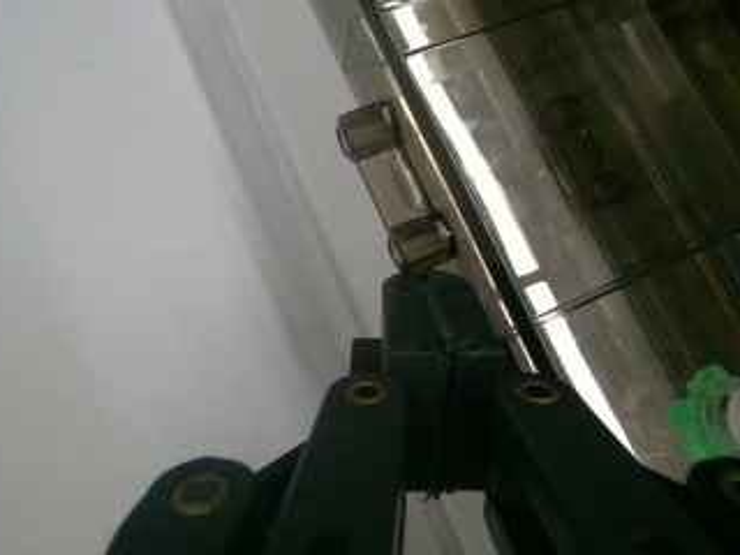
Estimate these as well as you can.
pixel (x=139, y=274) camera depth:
5.3 inches
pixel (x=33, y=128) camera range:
5.5 inches
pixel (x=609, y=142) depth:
5.5 inches
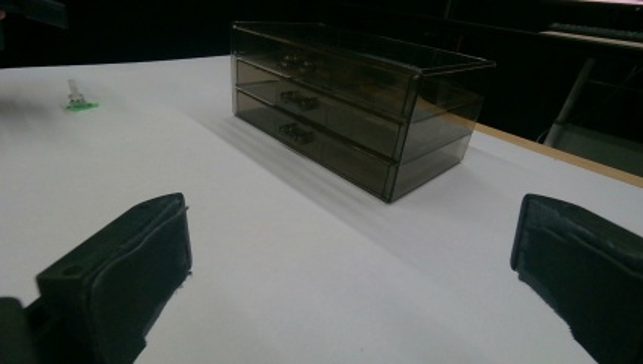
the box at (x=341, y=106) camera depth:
10.6 inches
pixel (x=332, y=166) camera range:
11.8 inches
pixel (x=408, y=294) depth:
7.4 inches
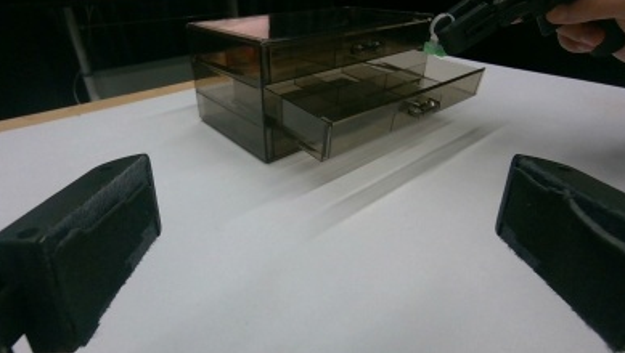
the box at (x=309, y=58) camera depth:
11.6 inches
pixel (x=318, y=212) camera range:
10.1 inches
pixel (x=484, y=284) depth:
7.9 inches
